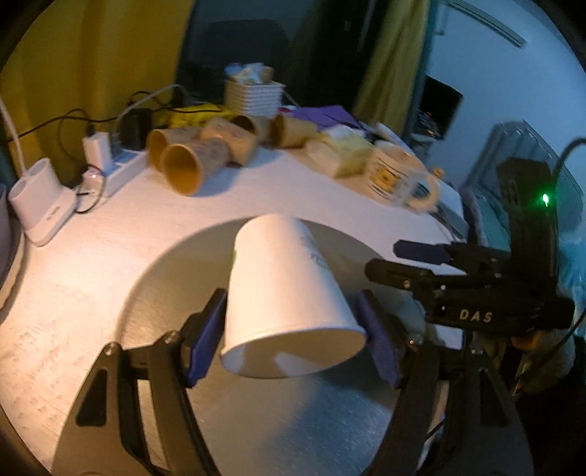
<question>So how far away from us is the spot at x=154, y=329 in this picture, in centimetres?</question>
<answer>15.1 centimetres</answer>
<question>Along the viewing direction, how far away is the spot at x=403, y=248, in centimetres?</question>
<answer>20.6 centimetres</answer>
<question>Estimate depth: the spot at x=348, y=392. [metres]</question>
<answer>0.148 metres</answer>
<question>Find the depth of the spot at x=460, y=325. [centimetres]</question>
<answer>9.5 centimetres</answer>
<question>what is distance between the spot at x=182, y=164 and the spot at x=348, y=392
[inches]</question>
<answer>13.0 inches</answer>
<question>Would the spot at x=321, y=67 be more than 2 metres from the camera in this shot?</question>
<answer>No</answer>
